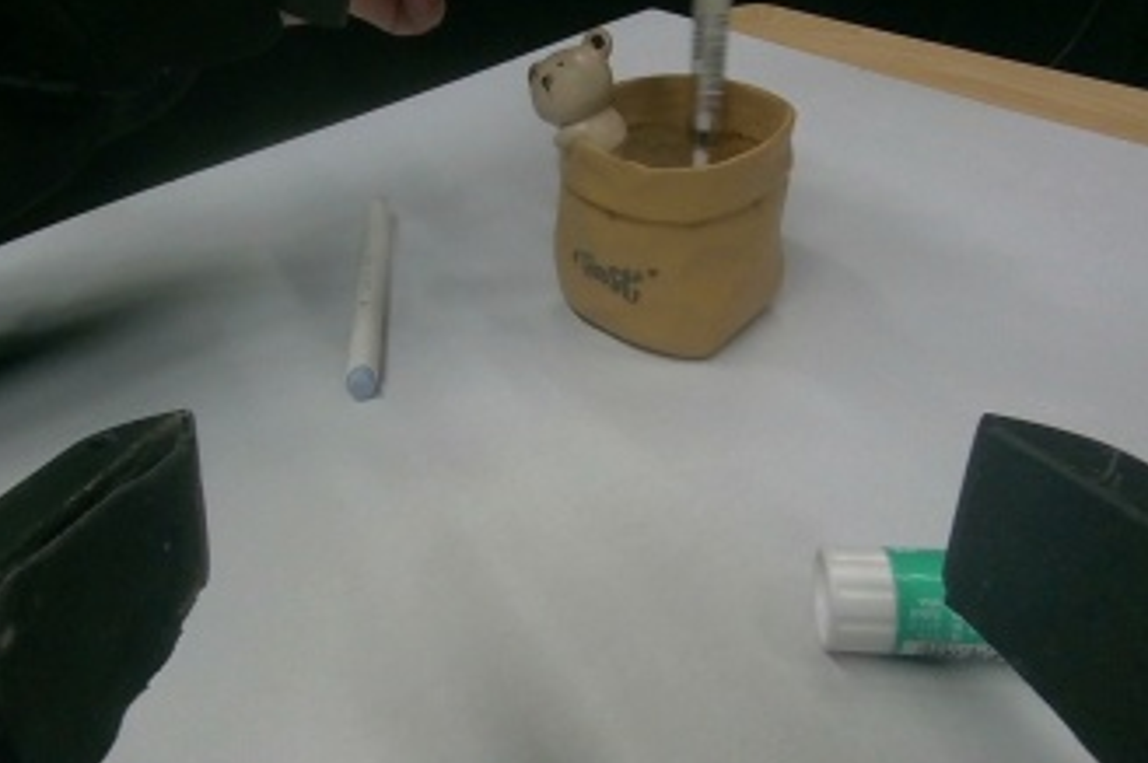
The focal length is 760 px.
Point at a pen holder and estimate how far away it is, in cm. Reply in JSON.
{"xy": [673, 211], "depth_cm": 23.5}
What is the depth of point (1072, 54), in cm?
123.7
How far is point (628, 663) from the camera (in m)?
0.196
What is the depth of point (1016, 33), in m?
1.260
